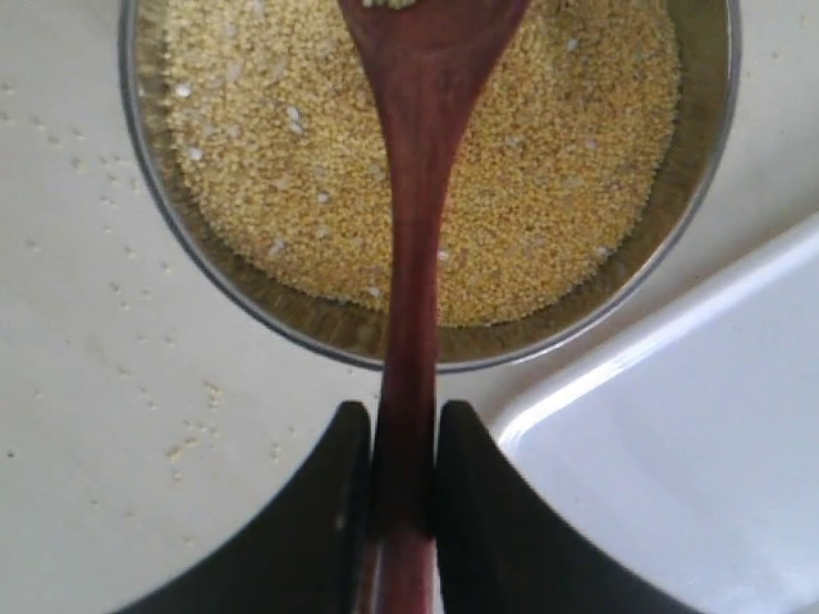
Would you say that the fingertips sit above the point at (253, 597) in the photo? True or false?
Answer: True.
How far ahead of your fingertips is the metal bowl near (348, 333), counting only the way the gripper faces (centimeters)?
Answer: Roughly 4.6 cm.
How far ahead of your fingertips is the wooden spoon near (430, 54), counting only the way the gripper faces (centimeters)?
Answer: Roughly 1.7 cm.
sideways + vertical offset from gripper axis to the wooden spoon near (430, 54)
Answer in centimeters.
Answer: Right 0.5 cm and up 7.0 cm.
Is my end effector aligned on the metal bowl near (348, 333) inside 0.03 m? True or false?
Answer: True.
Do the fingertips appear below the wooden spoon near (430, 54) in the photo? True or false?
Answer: True.
